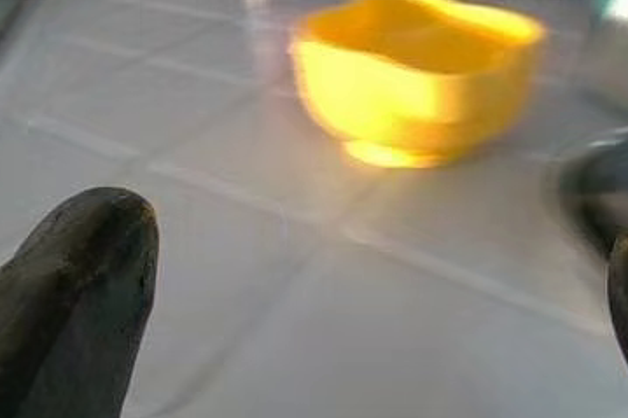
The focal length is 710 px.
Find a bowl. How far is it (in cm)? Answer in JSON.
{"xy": [415, 77], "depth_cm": 26.2}
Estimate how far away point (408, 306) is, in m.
0.23
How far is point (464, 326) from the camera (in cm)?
22.5
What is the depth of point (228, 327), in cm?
22.5
